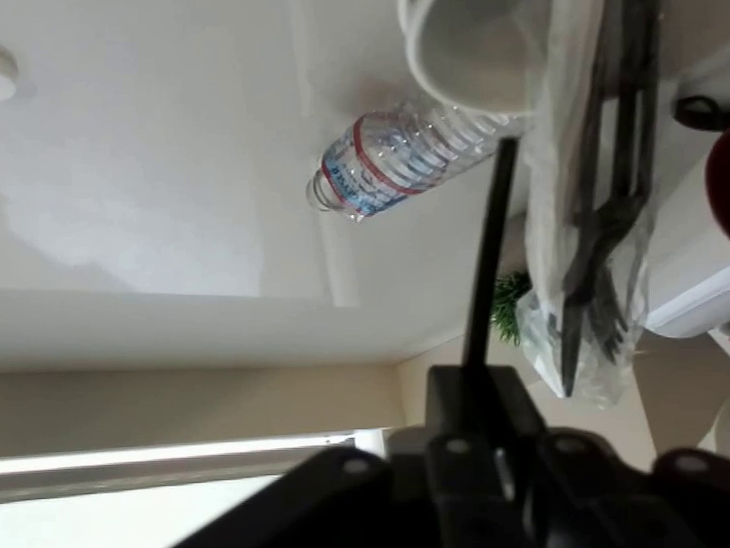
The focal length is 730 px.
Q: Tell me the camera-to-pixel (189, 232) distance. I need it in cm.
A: 57.1 cm
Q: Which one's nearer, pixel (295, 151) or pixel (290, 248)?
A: pixel (295, 151)
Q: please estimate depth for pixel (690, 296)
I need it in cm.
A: 39.4 cm
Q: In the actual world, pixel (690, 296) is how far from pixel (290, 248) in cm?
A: 33.6 cm
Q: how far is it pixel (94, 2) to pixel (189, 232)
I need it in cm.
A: 24.8 cm
